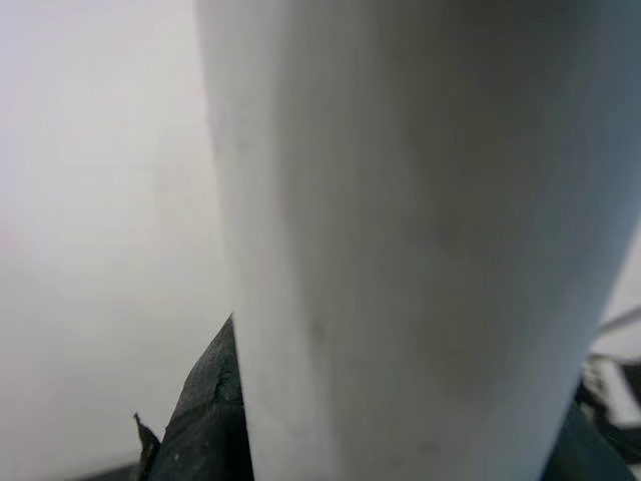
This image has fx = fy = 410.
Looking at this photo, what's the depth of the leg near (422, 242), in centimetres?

~9.9 cm

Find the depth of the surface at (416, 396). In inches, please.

~2.7 in

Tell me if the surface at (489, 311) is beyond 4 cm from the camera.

Yes

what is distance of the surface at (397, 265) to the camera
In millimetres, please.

~95 mm

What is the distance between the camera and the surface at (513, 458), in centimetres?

~6.4 cm

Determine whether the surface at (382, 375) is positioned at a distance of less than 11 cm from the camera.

Yes

